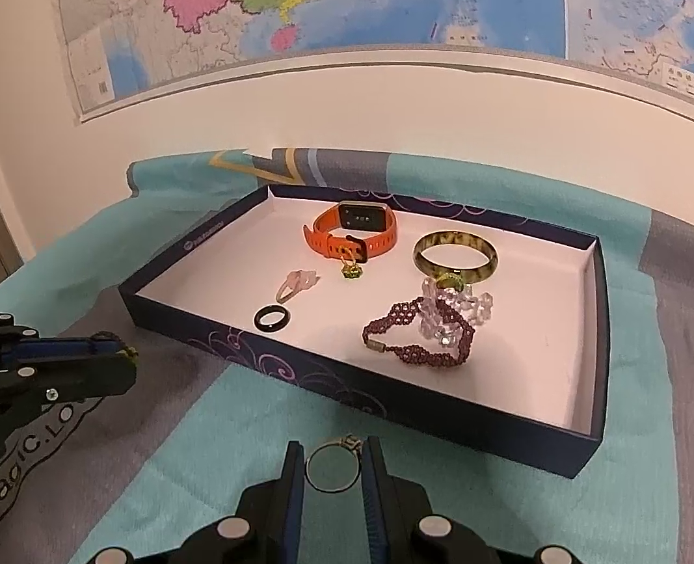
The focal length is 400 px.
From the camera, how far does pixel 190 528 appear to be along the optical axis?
137 millimetres

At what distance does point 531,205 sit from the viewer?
0.329 m

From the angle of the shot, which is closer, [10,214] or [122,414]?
[122,414]

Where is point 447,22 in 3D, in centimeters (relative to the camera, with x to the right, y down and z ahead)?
(9.1, -23.9, 29.8)

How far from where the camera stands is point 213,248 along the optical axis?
32.4 cm

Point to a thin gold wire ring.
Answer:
[331,470]

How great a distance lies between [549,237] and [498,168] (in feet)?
0.327

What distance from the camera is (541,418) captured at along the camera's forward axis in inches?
6.70

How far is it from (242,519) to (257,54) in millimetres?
462

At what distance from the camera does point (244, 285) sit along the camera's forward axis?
28.5 centimetres

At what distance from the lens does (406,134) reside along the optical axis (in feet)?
1.239

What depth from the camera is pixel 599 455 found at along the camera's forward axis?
0.148m

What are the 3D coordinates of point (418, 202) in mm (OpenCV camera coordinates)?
(58, -66, 318)

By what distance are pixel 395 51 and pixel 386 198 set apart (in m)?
0.154

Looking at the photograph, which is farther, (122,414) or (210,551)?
(122,414)

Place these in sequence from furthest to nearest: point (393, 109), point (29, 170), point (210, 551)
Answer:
1. point (29, 170)
2. point (393, 109)
3. point (210, 551)

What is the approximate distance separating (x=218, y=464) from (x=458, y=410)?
4.44 inches

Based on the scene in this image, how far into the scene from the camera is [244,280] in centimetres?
29.0
